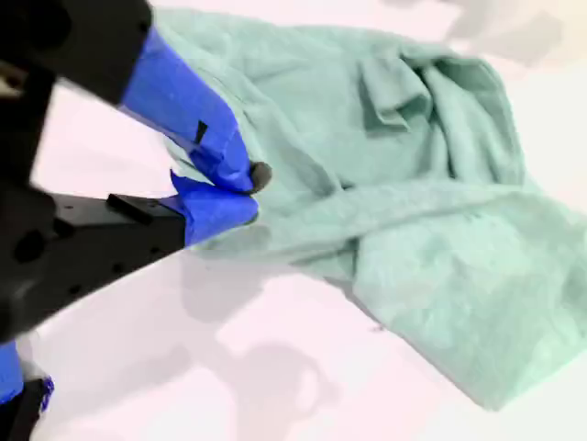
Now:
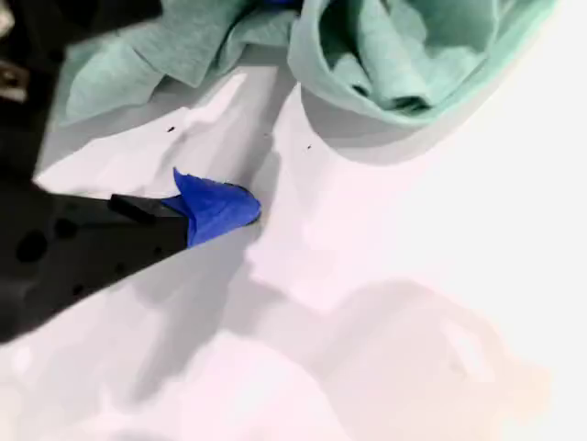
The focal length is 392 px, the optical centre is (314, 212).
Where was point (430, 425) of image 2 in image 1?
out of view
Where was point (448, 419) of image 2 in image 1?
out of view
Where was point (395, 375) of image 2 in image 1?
out of view
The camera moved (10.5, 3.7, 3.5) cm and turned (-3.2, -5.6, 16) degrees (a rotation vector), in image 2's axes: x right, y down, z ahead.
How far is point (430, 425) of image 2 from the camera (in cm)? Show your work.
Match in image 1: out of view, so can't triangulate
Depth by eye ≈ 12.4 cm
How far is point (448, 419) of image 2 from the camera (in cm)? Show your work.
Match in image 1: out of view, so can't triangulate
Depth by eye ≈ 12.3 cm
